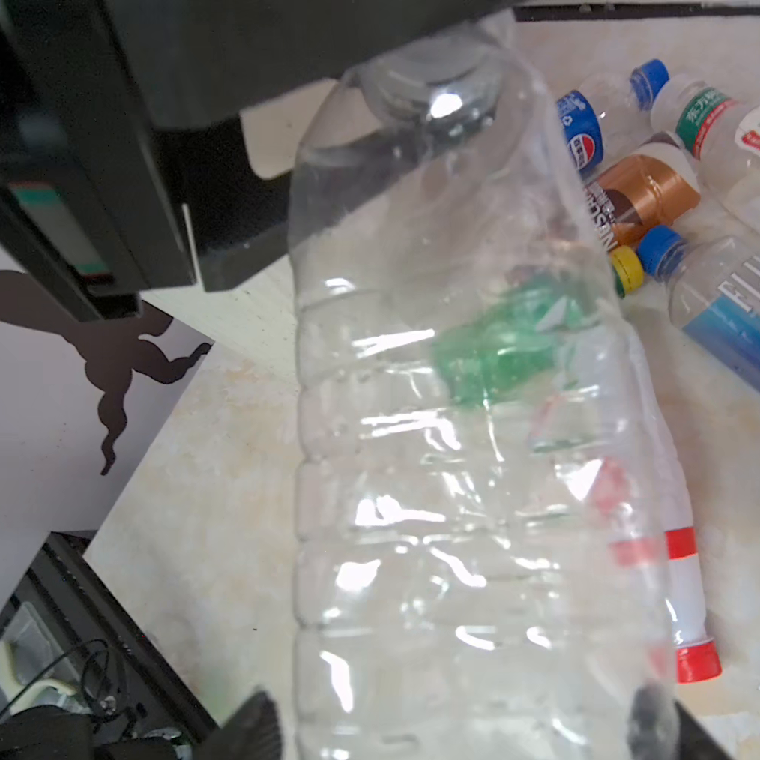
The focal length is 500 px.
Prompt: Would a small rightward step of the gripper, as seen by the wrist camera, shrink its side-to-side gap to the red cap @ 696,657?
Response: yes

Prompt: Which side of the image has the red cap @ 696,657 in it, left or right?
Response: right

